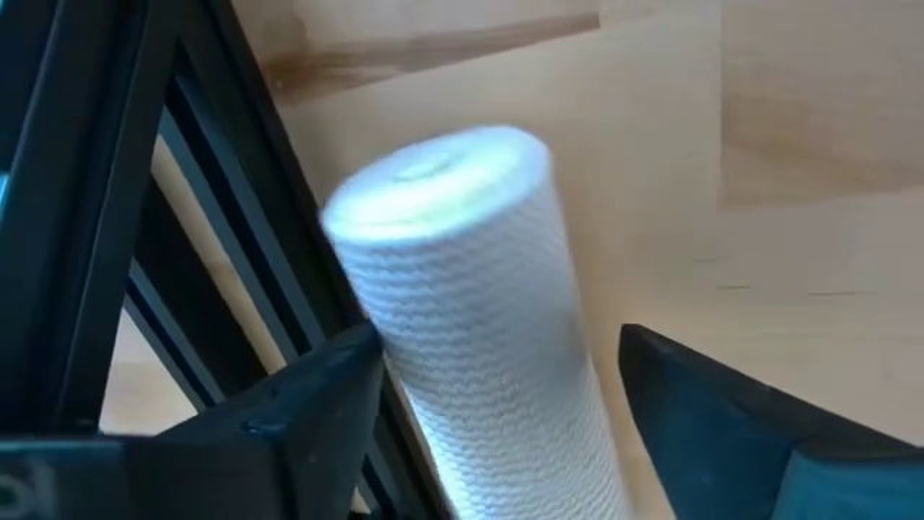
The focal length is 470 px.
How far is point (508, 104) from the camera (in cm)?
10.2
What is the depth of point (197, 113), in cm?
10.5
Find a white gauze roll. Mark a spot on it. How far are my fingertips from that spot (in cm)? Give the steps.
Where the fingertips would meet: pixel (508, 346), depth ≈ 11.0 cm
White gauze roll: pixel (469, 309), depth ≈ 8.5 cm
Forward = object depth - fingertip depth = 8.5 - 11.0 = -2.5 cm
Right of the fingertips ≈ -0.9 cm
Down from the fingertips ≈ -1.1 cm
Distance = √(forward² + right² + down²) = √((-2.5)² + (-0.9)² + (-1.1)²) = 2.9 cm
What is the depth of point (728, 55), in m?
0.087
